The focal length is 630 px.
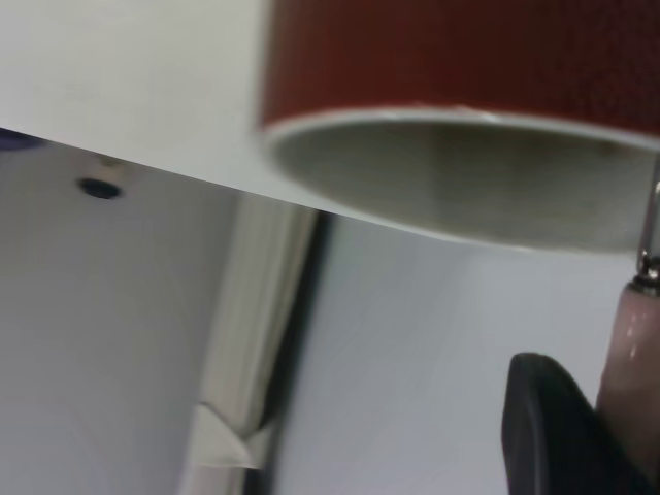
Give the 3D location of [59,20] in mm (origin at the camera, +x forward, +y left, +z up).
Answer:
(307, 134, 113)

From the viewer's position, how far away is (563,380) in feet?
0.359

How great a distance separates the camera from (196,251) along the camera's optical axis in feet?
4.264

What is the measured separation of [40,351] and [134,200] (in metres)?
0.341

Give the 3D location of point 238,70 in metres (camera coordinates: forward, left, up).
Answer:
(0.328, 0.051, 0.095)

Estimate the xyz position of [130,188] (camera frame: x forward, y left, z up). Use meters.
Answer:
(1.269, 0.413, 0.134)

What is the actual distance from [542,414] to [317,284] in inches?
39.06

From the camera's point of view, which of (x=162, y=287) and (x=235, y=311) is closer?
(x=235, y=311)

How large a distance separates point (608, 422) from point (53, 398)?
4.290 ft

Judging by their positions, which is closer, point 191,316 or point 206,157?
point 206,157

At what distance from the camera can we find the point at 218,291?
131.1cm

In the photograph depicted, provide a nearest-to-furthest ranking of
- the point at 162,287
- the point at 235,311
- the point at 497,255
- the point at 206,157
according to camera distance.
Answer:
the point at 206,157 → the point at 497,255 → the point at 235,311 → the point at 162,287

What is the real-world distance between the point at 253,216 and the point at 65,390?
1.731ft

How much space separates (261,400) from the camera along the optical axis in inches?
42.87

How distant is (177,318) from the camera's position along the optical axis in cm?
129.1

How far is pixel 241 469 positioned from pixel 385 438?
1.492 ft

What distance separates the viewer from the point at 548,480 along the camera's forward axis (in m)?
0.082

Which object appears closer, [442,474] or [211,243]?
[442,474]

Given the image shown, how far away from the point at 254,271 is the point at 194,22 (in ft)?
2.665

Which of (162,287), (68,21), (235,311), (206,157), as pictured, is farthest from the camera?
(162,287)

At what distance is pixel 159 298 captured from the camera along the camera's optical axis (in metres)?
1.281

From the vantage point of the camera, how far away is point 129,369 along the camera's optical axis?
49.94 inches

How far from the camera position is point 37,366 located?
1228mm
